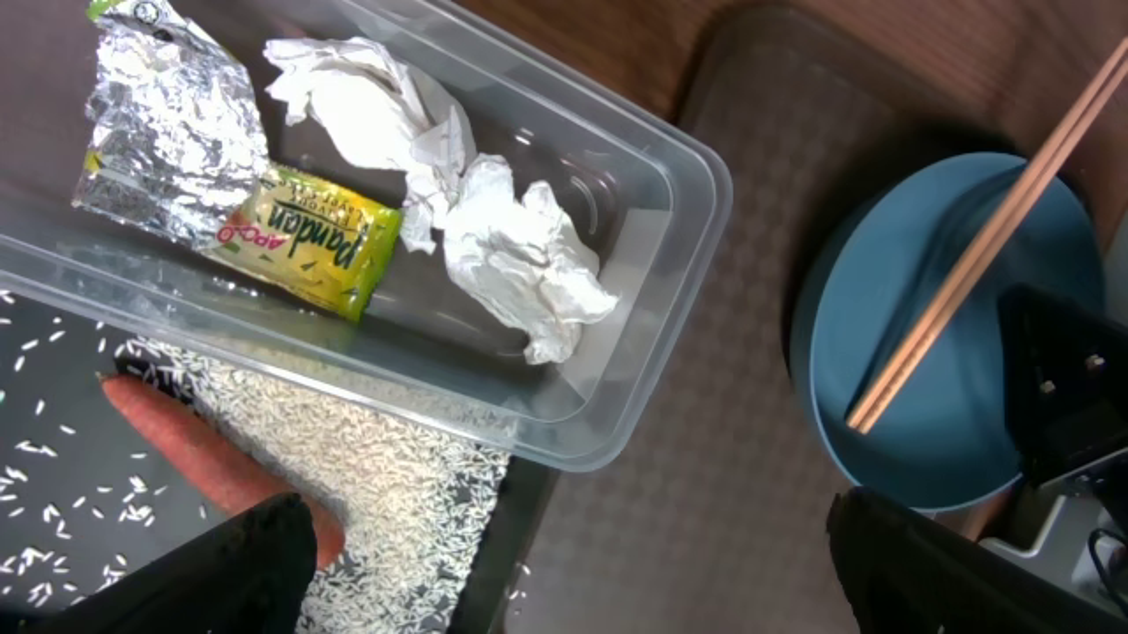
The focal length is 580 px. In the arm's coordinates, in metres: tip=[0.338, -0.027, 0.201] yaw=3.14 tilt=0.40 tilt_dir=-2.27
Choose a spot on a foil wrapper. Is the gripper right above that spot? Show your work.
Foil wrapper: at (178, 164)
Where the gripper would land: (460, 322)
Error right in the picture ≈ -0.117 m
Error up in the picture ≈ 0.073 m
Picture right, in the arm's axes = (cos(yaw), sin(yaw)) = (cos(3.14), sin(3.14)) = (-1.000, 0.002)
Picture up, in the arm's axes = (-sin(yaw), cos(yaw)) = (-0.002, -1.000)
Move = error right × picture right + error up × picture up = -0.117 × (-1.000, 0.002) + 0.073 × (-0.002, -1.000) = (0.117, -0.073) m
Target = tip + move = (0.338, -0.027) + (0.117, -0.073) = (0.455, -0.100) m
Distance to move = √(0.117² + (-0.073)²) = 0.138 m
Lined up (within 0.02 m)? 0.138 ≥ 0.02, so no
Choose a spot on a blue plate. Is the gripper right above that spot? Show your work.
Blue plate: at (935, 457)
Where the gripper would land: (460, 322)
Error right in the picture ≈ 0.291 m
Error up in the picture ≈ -0.092 m
Picture right, in the arm's axes = (cos(yaw), sin(yaw)) = (cos(3.14), sin(3.14)) = (-1.000, 0.002)
Picture up, in the arm's axes = (-sin(yaw), cos(yaw)) = (-0.002, -1.000)
Move = error right × picture right + error up × picture up = 0.291 × (-1.000, 0.002) + (-0.092) × (-0.002, -1.000) = (-0.291, 0.093) m
Target = tip + move = (0.338, -0.027) + (-0.291, 0.093) = (0.047, 0.066) m
Distance to move = √((-0.291)² + 0.093²) = 0.305 m
Lined up (within 0.02 m)? 0.305 ≥ 0.02, so no
